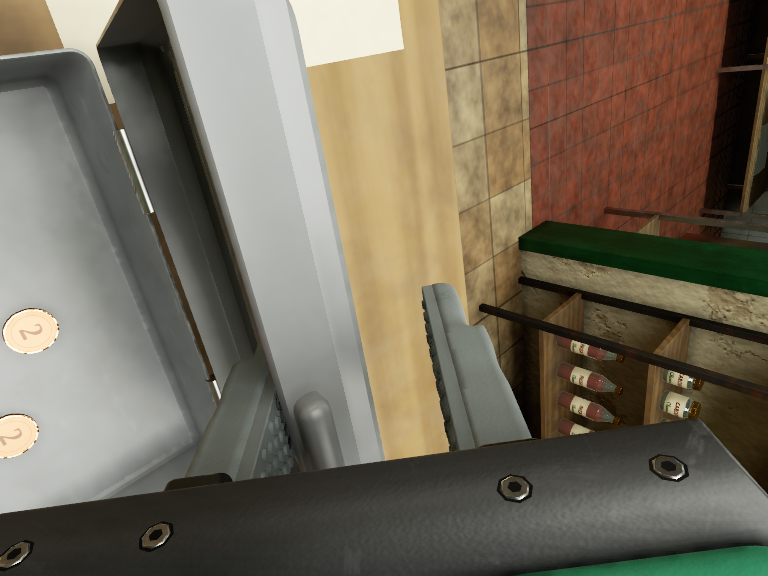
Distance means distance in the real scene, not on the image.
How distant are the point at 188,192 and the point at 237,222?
16.8 cm

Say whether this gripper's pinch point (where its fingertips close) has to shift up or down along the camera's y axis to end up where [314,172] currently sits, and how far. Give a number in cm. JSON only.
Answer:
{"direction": "up", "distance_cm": 3.5}

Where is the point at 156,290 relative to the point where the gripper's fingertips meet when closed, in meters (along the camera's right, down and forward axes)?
(-0.121, -0.010, 0.114)

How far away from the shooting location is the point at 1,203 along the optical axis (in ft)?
0.800

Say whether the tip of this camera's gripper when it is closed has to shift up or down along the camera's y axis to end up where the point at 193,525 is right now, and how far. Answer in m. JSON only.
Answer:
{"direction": "down", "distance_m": 0.023}

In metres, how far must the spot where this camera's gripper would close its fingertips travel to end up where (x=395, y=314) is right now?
0.300

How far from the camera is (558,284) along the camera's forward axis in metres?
2.144

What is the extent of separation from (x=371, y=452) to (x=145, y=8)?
5.08 inches

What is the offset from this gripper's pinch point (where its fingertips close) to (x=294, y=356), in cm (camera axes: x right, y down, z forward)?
(-1.4, 0.5, -5.1)

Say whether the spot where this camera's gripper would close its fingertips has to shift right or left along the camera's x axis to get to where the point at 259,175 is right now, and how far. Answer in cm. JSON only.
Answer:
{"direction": "left", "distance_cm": 1.8}

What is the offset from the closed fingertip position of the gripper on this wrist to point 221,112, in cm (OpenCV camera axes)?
(-2.3, -4.3, -7.5)

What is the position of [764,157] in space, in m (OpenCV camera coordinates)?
(2.870, -0.984, 3.767)

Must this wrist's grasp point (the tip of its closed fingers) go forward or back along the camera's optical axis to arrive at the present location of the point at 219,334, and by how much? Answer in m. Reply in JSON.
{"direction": "forward", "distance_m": 0.113}

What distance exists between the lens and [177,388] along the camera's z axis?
0.326m

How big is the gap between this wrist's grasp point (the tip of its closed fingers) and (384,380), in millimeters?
318

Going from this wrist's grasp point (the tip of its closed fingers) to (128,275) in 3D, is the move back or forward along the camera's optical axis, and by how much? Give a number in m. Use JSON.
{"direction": "forward", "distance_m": 0.126}

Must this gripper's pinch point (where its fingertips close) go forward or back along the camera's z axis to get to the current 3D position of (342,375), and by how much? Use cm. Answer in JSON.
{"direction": "back", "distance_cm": 4.1}

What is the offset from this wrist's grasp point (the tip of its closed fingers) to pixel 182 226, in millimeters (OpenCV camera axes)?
(-95, -42, 86)

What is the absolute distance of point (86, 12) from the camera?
0.253 metres

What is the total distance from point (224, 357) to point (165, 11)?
0.741 ft
